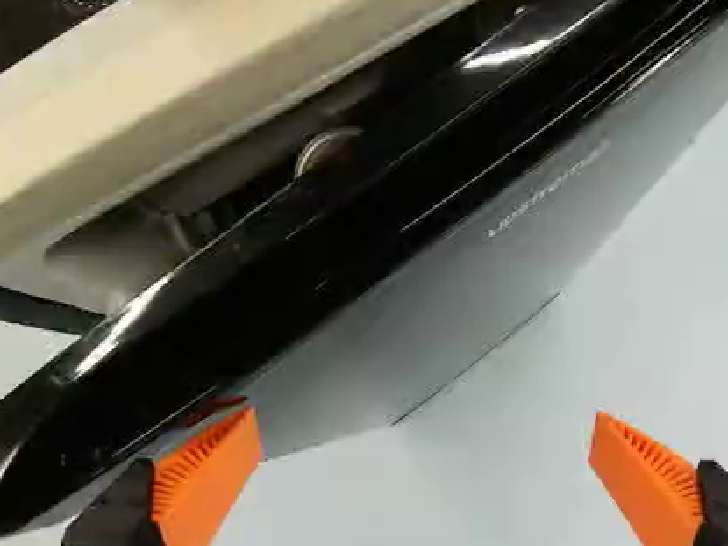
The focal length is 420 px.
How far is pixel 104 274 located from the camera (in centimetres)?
24.1

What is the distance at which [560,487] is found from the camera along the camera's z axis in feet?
2.457

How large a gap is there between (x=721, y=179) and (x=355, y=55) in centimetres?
107.9

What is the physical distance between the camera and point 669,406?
2.462 feet

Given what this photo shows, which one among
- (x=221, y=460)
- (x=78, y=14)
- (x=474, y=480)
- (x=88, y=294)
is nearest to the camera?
(x=221, y=460)

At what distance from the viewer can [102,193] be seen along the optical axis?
0.182m

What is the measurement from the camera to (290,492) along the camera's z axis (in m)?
0.868

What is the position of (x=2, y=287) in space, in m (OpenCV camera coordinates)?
(-0.156, 0.008, 0.206)

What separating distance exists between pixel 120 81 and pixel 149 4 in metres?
0.031

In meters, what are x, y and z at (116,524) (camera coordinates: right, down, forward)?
(-0.068, 0.069, 0.117)

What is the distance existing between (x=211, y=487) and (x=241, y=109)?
0.448ft

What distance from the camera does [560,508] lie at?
2.415ft

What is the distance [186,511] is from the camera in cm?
12.8

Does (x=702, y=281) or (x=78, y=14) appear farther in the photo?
(x=702, y=281)

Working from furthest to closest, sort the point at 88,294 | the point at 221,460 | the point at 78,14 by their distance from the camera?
the point at 88,294 > the point at 78,14 > the point at 221,460

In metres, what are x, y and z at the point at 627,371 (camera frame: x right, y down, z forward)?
(0.551, 0.203, 0.792)

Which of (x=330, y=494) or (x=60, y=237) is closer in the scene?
(x=60, y=237)

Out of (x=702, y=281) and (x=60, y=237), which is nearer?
(x=60, y=237)

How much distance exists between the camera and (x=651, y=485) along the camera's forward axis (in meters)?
0.115

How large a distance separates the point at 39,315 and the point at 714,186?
45.99 inches

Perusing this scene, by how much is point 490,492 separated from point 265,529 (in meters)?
0.477

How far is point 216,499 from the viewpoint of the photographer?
144mm

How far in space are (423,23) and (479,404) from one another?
0.791 m
